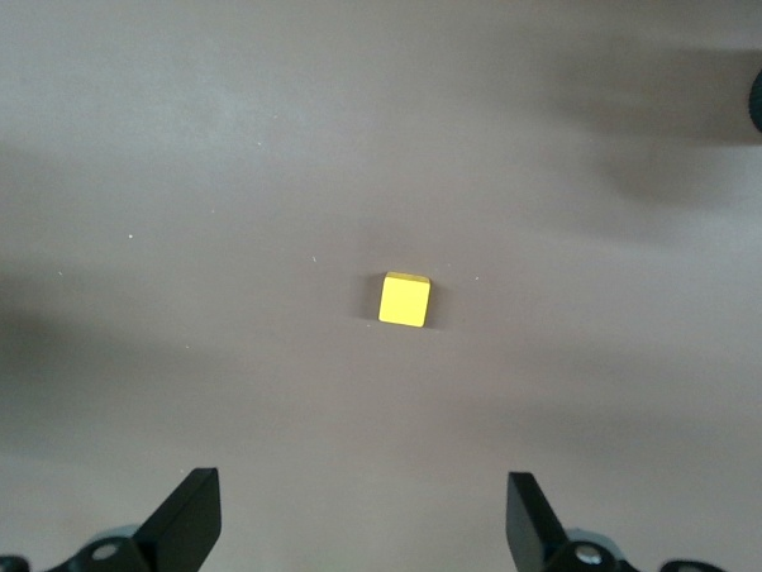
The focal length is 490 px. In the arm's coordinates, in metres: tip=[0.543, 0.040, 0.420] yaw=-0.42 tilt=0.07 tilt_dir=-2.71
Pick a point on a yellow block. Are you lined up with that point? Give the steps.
Yellow block: pixel (404, 300)
Going straight down, the gripper lands at: (402, 304)
Gap right in the picture ~ 0.002 m
Gap up in the picture ~ 0.004 m
Picture right, in the arm's axes = (cos(yaw), sin(yaw)) = (cos(-0.42), sin(-0.42)) = (0.913, -0.408)
Picture up, in the arm's axes = (-sin(yaw), cos(yaw)) = (0.408, 0.913)
Move = gap right * picture right + gap up * picture up = 0.002 * (0.913, -0.408) + 0.004 * (0.408, 0.913) = (0.003, 0.003) m
New position = tip + move = (0.543, 0.040) + (0.003, 0.003) = (0.546, 0.043) m
Distance to move = sqrt(0.003**2 + 0.003**2) = 0.004 m
Lined up (within 0.02 m)? 0.004 < 0.02, so yes
